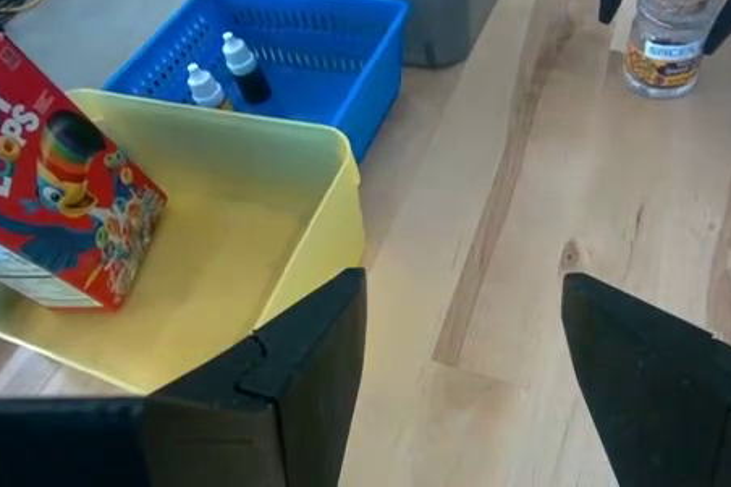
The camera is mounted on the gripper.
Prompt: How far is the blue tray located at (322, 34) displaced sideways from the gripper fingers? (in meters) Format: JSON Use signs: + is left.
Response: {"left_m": 0.072}

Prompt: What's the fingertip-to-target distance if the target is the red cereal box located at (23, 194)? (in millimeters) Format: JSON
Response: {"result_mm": 209}

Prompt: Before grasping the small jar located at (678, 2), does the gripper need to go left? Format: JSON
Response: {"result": false}

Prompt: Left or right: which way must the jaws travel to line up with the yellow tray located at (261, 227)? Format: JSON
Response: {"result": "left"}

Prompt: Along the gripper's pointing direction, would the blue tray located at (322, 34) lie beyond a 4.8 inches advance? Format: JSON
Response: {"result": true}

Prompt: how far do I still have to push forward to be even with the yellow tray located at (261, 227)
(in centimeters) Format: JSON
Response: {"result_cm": 17.0}

